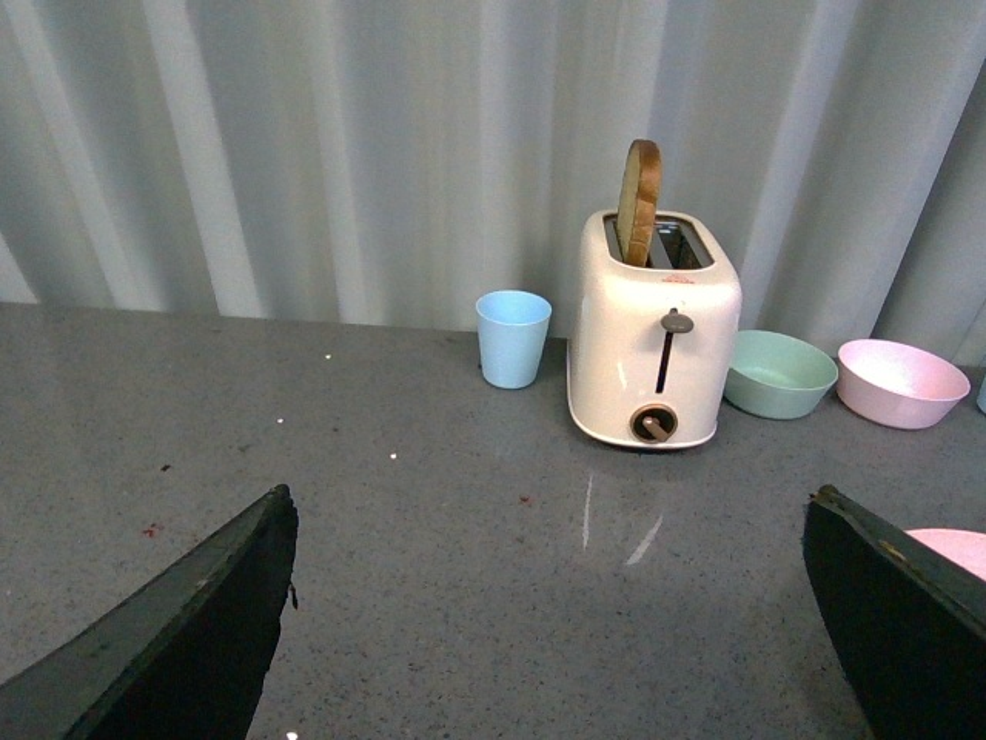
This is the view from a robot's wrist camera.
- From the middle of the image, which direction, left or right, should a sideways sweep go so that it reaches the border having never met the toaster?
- Left.
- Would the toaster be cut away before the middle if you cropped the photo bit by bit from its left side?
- No.
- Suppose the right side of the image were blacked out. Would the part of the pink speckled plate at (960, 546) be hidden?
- Yes.
